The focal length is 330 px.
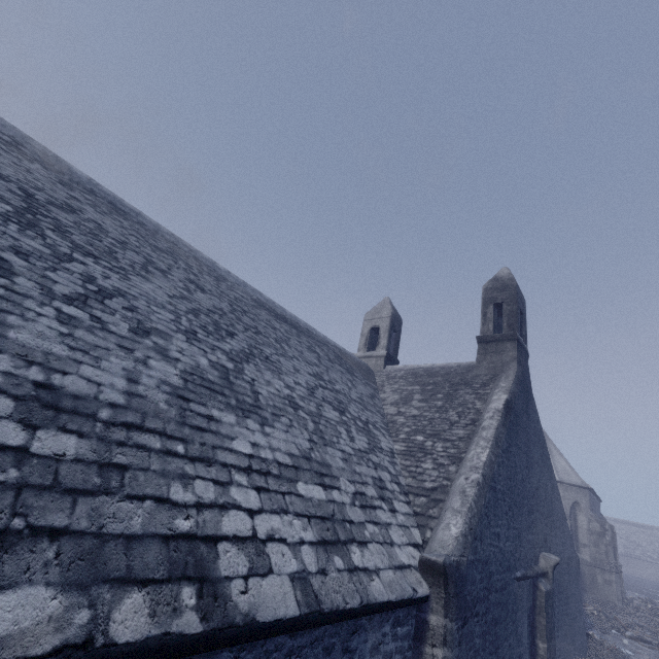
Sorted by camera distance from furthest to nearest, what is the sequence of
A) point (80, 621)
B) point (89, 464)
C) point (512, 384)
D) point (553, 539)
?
1. point (553, 539)
2. point (512, 384)
3. point (89, 464)
4. point (80, 621)

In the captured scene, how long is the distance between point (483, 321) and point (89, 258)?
39.5 feet

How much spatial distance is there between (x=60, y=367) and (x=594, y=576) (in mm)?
35111

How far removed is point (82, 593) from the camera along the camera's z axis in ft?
6.34

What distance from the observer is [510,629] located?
22.6 ft

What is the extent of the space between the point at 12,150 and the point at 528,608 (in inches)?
622

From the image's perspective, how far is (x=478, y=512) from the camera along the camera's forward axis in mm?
5781

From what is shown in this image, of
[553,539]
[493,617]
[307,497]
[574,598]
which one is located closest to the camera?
[307,497]

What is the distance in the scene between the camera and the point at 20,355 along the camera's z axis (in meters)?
2.84

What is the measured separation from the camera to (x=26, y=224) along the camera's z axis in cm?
450

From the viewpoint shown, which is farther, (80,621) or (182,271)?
(182,271)

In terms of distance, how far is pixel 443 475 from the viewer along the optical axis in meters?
7.03

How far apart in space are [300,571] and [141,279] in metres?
5.01

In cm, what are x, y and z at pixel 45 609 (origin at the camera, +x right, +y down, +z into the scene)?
(-153, 150, 177)

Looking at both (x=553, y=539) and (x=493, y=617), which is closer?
(x=493, y=617)

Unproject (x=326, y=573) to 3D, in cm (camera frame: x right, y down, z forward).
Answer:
(-3, 255, 345)

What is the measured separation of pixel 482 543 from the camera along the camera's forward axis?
5.79 m

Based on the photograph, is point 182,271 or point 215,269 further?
point 215,269

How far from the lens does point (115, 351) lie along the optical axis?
12.3ft

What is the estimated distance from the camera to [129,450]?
9.51 ft

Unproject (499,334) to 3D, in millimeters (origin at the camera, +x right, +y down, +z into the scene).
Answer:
(6049, 164, 11695)

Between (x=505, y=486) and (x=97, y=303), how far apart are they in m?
8.68

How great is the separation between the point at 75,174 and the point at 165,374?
21.4 feet
